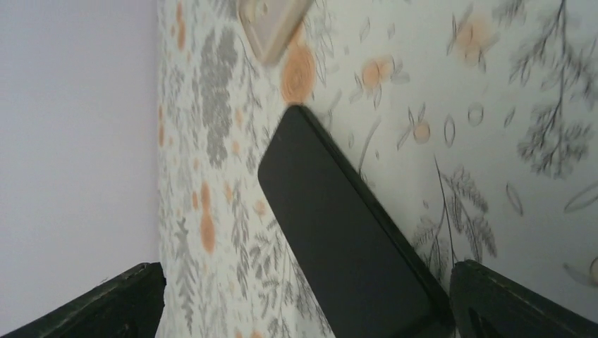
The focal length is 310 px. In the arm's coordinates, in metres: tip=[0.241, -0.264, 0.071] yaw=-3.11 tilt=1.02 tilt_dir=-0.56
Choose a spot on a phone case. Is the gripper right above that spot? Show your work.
Phone case: at (269, 17)
Going straight down, the gripper lands at: (417, 252)
Error right in the image ≈ -0.117 m
Error up in the image ≈ 0.156 m
Image right, in the arm's axes = (cos(yaw), sin(yaw)) = (cos(-3.11), sin(-3.11)) = (-1.000, -0.032)
Image up, in the arm's axes = (-sin(yaw), cos(yaw)) = (0.032, -1.000)
Move = error right * image right + error up * image up = -0.117 * (-1.000, -0.032) + 0.156 * (0.032, -1.000) = (0.122, -0.152) m
New position = tip + move = (0.241, -0.264) + (0.122, -0.152) = (0.363, -0.416) m
Distance to move = sqrt(0.122^2 + (-0.152)^2) = 0.195 m
Lined up (within 0.02 m)? 0.195 >= 0.02, so no
